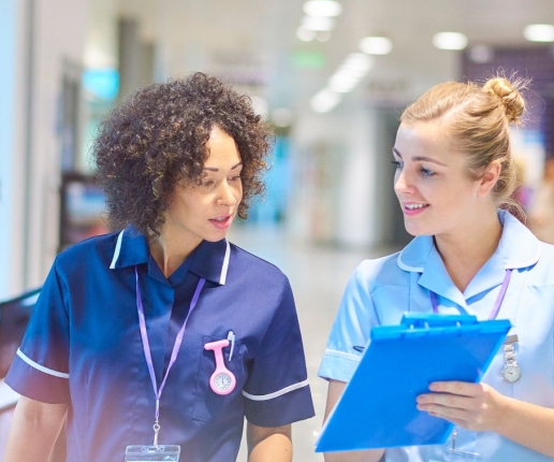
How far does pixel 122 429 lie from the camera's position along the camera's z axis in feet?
5.65

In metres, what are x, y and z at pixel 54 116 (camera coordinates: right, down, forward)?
(-1.48, -0.76, 6.21)

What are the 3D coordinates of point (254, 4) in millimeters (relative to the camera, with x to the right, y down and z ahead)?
(-252, -2581, 10789)

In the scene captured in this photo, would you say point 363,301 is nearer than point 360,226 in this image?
Yes

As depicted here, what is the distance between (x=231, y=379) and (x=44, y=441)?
0.43m

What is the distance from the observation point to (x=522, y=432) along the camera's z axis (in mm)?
1661

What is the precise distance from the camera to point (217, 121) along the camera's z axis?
1790mm

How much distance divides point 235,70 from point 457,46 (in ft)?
11.0

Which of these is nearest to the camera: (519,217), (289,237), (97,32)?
(519,217)

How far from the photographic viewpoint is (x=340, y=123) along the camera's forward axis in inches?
1002

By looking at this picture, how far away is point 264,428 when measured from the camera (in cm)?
183

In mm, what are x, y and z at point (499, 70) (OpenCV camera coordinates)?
(489, -352, 2075)

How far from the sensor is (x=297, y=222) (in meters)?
29.3

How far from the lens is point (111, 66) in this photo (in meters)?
16.3

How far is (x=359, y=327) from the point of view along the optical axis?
1849 mm

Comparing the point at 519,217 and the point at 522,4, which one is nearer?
the point at 519,217

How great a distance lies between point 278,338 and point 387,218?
71.3 ft

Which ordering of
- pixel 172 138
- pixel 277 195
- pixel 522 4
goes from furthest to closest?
pixel 277 195
pixel 522 4
pixel 172 138

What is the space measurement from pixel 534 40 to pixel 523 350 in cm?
1231

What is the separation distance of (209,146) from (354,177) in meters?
22.6

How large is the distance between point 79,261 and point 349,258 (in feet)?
59.8

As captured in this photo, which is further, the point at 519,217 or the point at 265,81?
the point at 265,81

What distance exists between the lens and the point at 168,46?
47.0 ft
